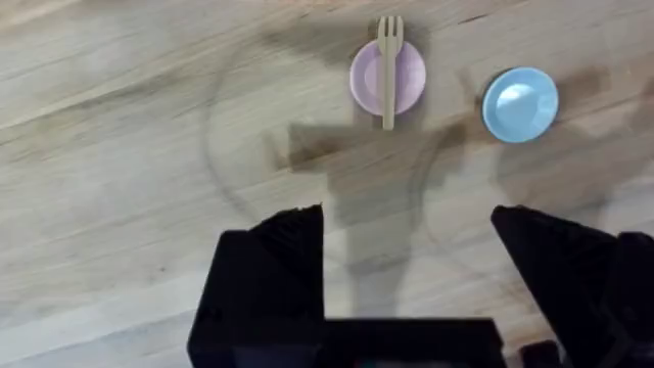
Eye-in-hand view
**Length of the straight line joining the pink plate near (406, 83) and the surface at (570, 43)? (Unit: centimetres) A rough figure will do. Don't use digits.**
eighteen centimetres

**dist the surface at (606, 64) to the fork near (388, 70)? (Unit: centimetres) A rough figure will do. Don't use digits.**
twenty-three centimetres

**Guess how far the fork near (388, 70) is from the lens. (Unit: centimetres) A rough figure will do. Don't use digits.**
thirty-nine centimetres

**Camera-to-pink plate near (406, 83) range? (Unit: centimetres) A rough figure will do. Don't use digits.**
forty centimetres

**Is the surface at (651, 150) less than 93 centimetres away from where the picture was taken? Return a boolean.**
true

